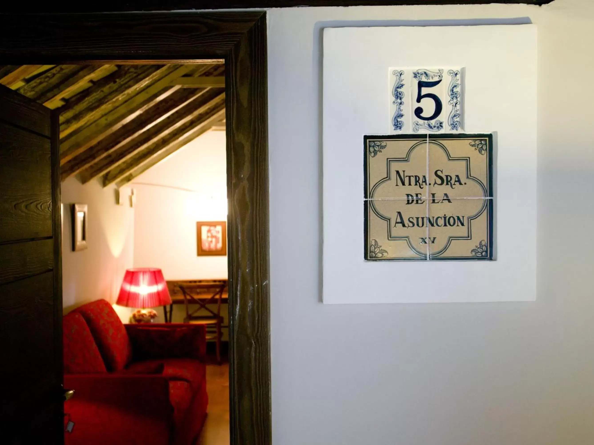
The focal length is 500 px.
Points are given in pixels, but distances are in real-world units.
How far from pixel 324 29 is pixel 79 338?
2.90 metres

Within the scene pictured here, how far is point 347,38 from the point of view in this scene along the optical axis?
146 centimetres

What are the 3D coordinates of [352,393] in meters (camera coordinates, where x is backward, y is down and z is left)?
(-1.51, 0.51, -0.16)

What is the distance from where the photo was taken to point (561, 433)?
1.55 meters

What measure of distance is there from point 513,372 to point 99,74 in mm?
2774

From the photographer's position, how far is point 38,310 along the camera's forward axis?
1968mm

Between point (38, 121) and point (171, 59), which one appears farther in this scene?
point (38, 121)

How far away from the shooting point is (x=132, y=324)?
4691 millimetres

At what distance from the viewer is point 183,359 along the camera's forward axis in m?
4.50

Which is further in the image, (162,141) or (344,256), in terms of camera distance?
(162,141)

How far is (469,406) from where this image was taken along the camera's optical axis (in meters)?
1.53

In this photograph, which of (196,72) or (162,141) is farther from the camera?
(162,141)

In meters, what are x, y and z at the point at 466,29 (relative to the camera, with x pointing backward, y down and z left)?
(-1.47, -0.56, -0.49)

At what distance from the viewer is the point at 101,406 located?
2988 millimetres

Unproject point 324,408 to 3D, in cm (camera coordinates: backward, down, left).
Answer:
(-150, 56, -8)

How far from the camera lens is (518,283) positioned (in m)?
1.50

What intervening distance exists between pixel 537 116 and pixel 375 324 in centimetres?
79

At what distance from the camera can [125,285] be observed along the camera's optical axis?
5402mm

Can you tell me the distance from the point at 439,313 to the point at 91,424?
2.37m

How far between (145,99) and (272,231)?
2730 mm

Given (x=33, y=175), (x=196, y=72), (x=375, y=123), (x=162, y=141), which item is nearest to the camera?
(x=375, y=123)

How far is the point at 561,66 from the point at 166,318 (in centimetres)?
568

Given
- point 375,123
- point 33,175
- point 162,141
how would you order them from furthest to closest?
point 162,141 > point 33,175 > point 375,123
